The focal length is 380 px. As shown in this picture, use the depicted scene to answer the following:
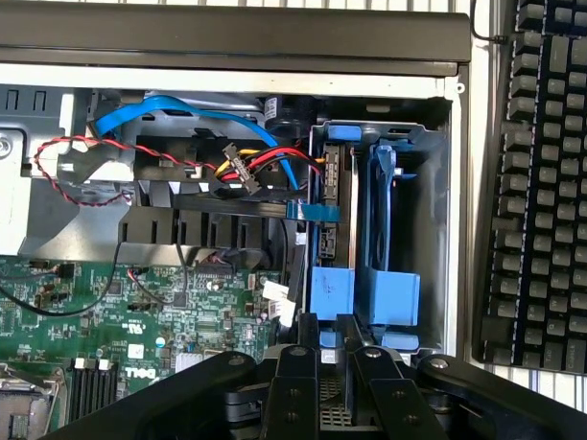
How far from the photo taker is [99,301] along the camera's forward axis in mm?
328

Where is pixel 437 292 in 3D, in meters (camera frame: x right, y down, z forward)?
(0.073, 0.037, 0.190)

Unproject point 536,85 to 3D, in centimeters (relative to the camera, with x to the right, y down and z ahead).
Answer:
(20.9, -11.6, 32.0)

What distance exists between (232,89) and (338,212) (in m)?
0.080

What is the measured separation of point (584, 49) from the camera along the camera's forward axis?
32.1 cm

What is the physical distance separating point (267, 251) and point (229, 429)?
0.774ft

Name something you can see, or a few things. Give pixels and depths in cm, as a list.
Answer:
- disk (334, 287): 19.0 cm

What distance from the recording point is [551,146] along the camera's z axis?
31.4 cm

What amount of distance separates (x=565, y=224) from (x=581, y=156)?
6.1 centimetres

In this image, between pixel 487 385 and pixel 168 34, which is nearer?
pixel 487 385

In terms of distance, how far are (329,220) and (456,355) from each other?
0.285ft

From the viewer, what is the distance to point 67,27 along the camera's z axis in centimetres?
18.9

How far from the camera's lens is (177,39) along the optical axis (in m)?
0.186

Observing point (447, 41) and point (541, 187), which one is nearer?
point (447, 41)

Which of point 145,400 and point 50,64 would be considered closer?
point 145,400

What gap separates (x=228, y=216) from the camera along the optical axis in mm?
258

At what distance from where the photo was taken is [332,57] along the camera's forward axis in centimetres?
18.3

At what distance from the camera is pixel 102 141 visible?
193 mm
